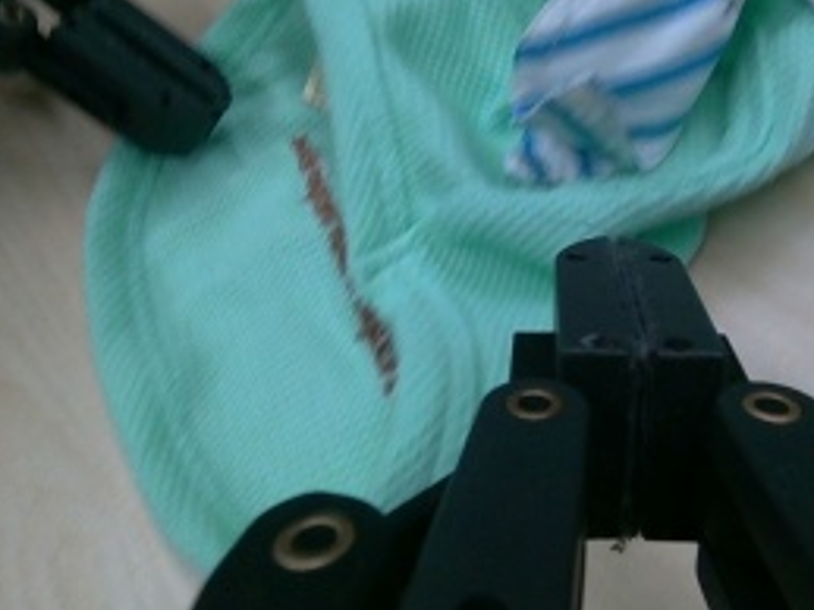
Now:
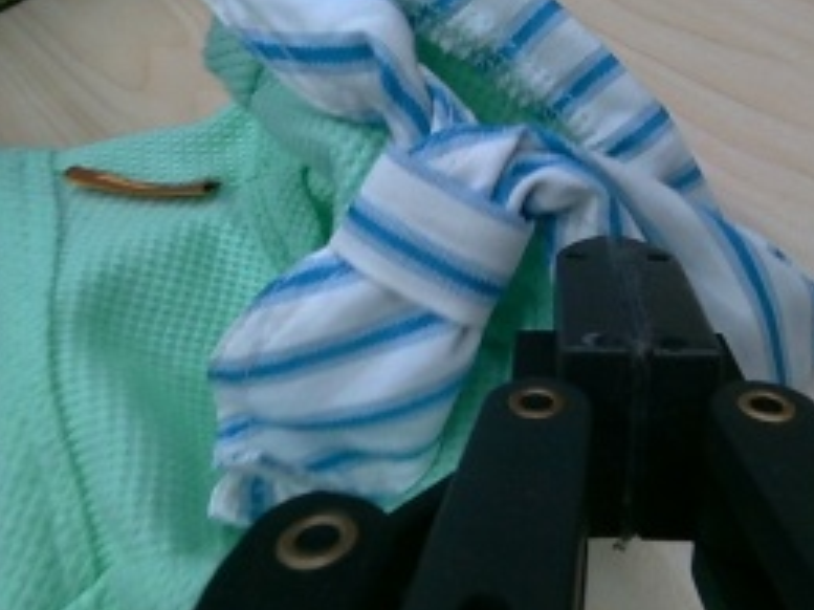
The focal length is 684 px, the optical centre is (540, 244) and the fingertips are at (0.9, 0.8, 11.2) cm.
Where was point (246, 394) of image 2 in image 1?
[547, 68]
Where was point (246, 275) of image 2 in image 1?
[492, 30]
